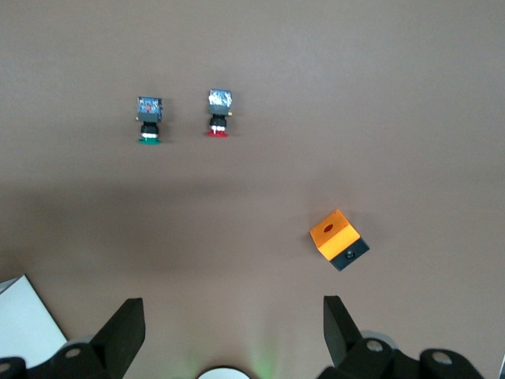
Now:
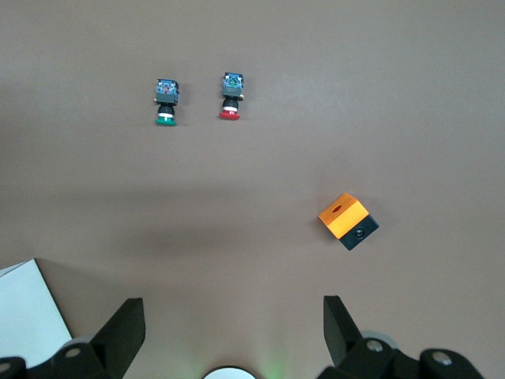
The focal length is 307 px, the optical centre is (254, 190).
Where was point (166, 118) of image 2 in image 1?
[149, 139]
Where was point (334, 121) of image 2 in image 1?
[327, 138]
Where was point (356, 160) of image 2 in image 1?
[349, 177]
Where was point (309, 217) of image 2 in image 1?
[301, 232]
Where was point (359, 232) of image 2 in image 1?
[349, 254]
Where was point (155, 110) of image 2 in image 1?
[137, 129]
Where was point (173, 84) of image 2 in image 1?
[156, 101]
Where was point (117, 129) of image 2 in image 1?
[99, 146]
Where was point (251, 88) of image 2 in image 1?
[240, 103]
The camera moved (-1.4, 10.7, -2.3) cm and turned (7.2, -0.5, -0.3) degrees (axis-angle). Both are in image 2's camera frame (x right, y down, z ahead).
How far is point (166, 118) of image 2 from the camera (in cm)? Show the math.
In image 1: (149, 139)
Lens distortion: small
Without the rotation = (149, 139) rotated by (-7.2, 0.5, 0.3) degrees = (153, 178)
Shift in y = 178 - 118 = 60 px
Pixels from centre = 178 - 190 = -12 px
Depth = (focal length * move down - pixels from centre * move ahead) / shift = (307 * 10.7 - (-12) * (-2.3)) / 60 = (3284.9 - 27.6) / 60 = 3257.3 / 60 = 54.3 cm
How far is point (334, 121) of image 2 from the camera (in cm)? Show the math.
In image 1: (327, 138)
Lens distortion: small
Without the rotation = (327, 138) rotated by (-7.2, 0.5, 0.3) degrees = (329, 177)
Shift in y = 177 - 121 = 56 px
Pixels from centre = 177 - 190 = -13 px
Depth = (focal length * move down - pixels from centre * move ahead) / shift = (307 * 10.7 - (-13) * (-2.3)) / 56 = (3284.9 - 29.9) / 56 = 3255 / 56 = 58.1 cm
